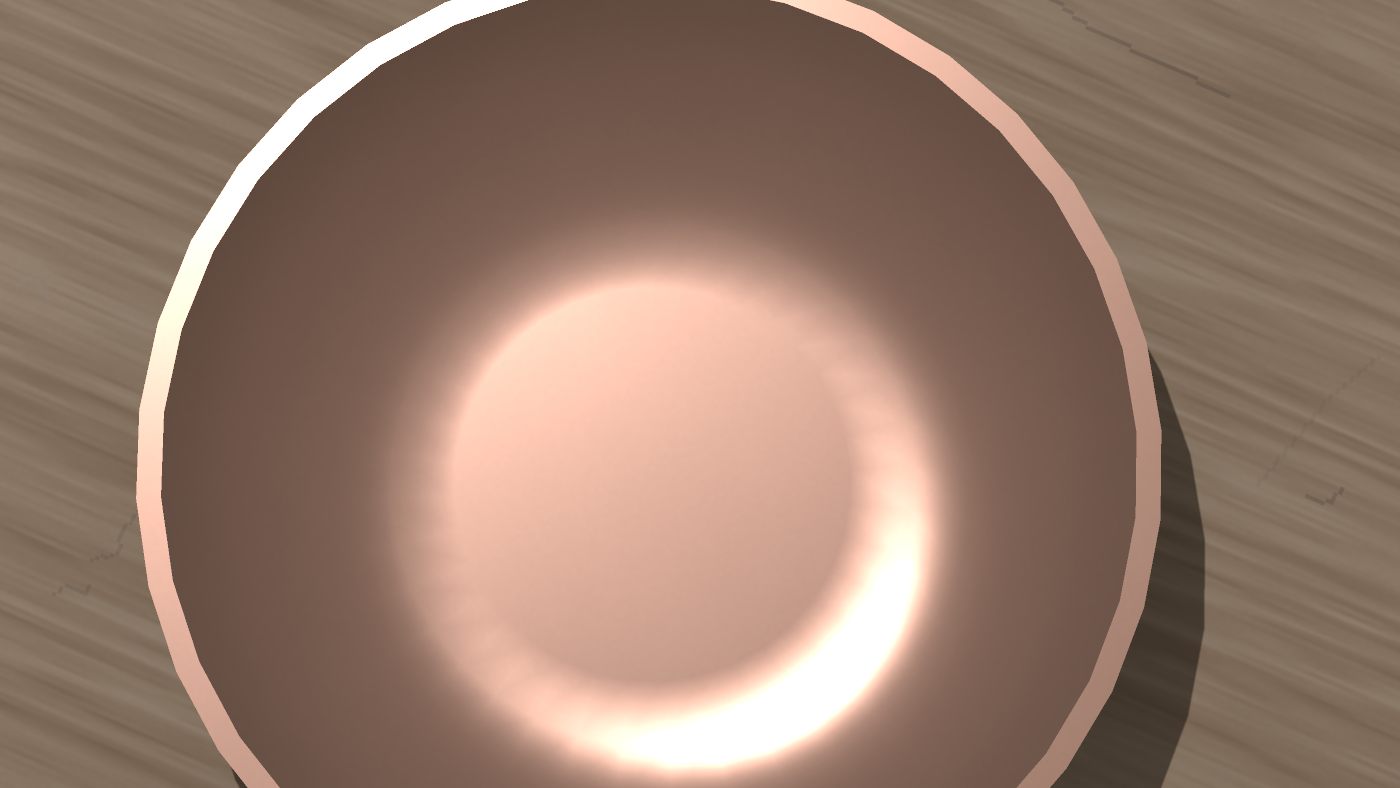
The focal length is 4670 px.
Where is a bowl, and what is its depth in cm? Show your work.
Position in the image: (649, 417)
Opposite edges: (143, 393), (1154, 393)
Span in pixels = 1154 − 143 = 1011 px
Physical span ≈ 12.2 cm
Depth = focal length × physical span ÷ span in pixels = 4670 × 12.2 ÷ 1011 = 56.4 cm
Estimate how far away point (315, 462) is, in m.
0.581
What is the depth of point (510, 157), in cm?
58.4
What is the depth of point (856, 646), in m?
0.582
